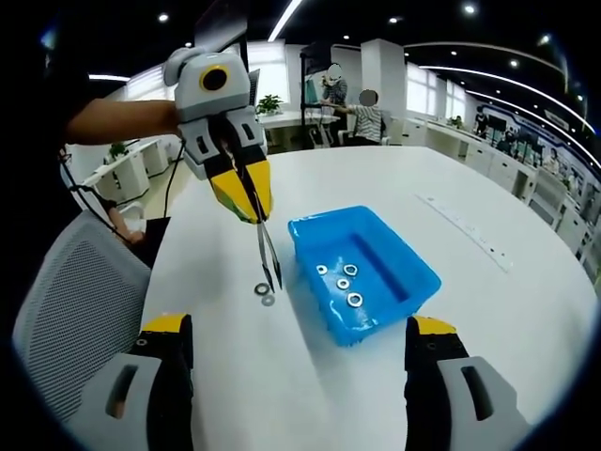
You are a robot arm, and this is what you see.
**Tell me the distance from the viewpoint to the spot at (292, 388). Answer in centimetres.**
14.0

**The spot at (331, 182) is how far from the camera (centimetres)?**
48.5

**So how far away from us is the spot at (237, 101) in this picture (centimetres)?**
16.5

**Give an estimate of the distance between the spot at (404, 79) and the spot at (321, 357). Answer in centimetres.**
483.8

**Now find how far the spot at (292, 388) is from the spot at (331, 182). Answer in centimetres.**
44.2

